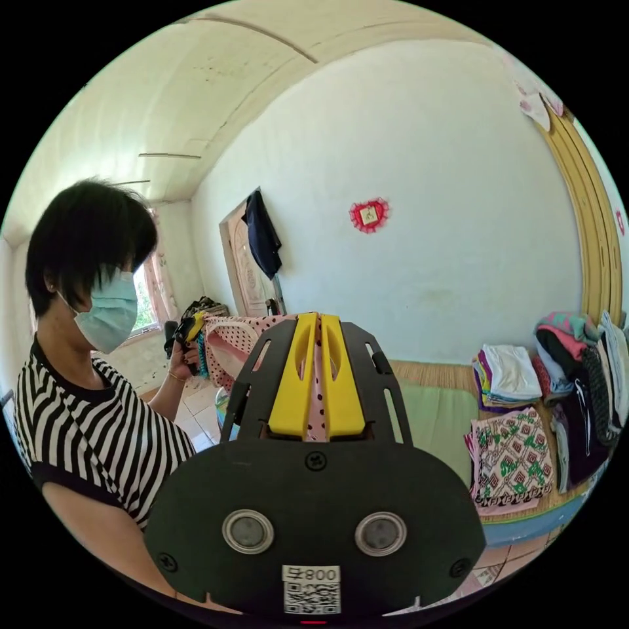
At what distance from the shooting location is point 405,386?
1043mm

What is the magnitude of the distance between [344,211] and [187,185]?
257.5cm

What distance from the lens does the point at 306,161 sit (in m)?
1.171

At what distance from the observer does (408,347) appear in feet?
4.160

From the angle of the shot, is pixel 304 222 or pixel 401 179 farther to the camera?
pixel 304 222

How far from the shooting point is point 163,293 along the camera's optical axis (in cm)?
224.8

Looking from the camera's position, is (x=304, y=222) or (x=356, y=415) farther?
(x=304, y=222)

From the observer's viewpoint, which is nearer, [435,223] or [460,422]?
[460,422]

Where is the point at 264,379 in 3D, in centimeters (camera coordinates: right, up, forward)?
(-2.2, -2.6, 7.4)

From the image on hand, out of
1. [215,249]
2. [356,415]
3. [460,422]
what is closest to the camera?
[356,415]

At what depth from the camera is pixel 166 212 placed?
6.739 ft

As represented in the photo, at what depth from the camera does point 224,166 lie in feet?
5.405

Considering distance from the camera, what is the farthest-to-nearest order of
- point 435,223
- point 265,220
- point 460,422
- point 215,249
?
point 215,249 → point 265,220 → point 435,223 → point 460,422

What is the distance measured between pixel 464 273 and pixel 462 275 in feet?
0.072

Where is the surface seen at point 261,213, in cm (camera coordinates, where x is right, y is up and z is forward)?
(-51.8, 100.2, 153.5)

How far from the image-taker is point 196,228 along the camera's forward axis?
2.402 m

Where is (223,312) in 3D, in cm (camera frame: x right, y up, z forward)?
(-134.1, 9.9, 246.0)

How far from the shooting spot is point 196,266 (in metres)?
2.692

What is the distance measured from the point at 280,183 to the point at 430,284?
1.503 metres

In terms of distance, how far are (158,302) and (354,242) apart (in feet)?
9.507

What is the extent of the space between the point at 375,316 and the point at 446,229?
794 millimetres

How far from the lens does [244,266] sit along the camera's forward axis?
2102 mm
